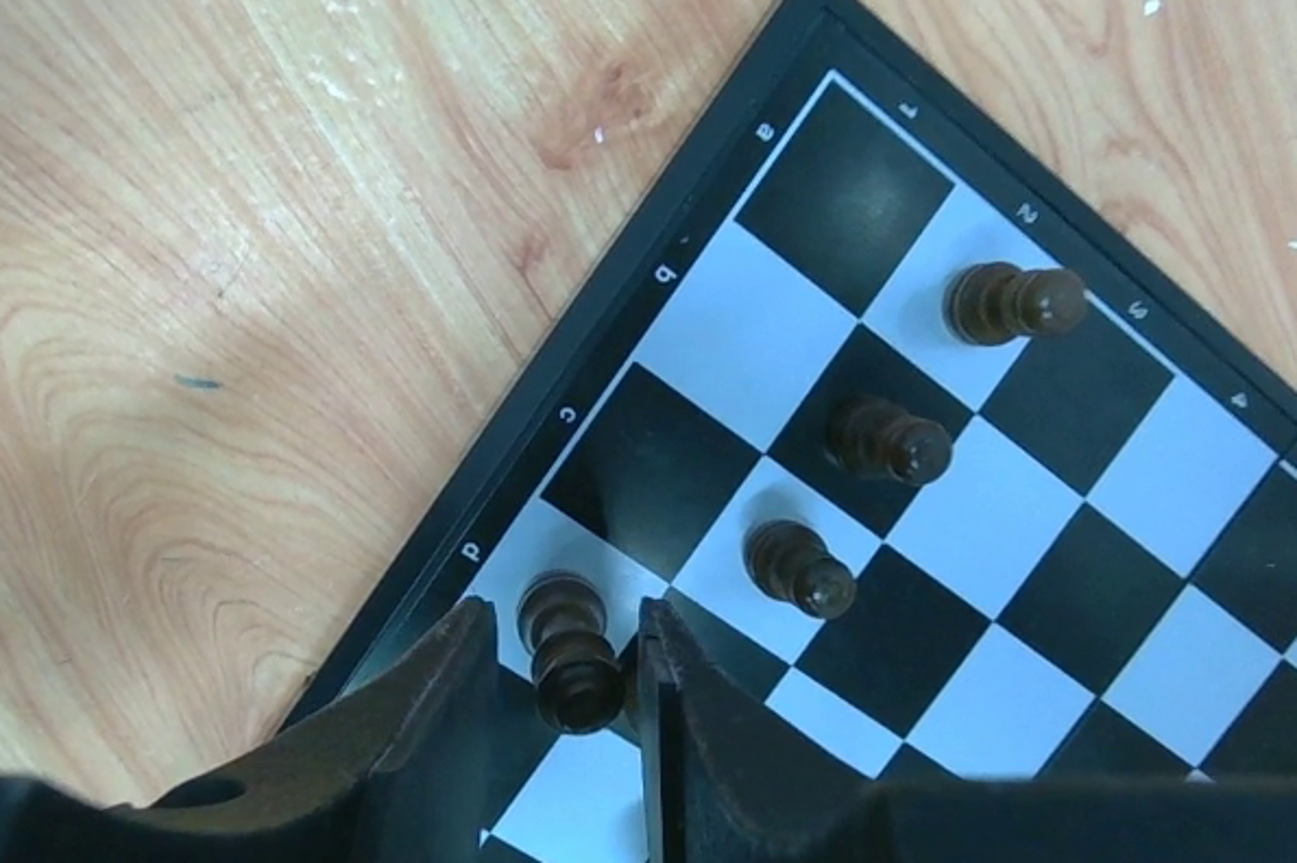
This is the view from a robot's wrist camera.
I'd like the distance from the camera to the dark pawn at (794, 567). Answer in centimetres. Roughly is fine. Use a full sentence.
In camera coordinates, the dark pawn at (794, 567) has a depth of 17 centimeters.

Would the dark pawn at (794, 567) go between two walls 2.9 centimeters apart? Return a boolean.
true

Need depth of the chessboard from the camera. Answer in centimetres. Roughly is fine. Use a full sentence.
In camera coordinates, the chessboard has a depth of 20 centimeters.

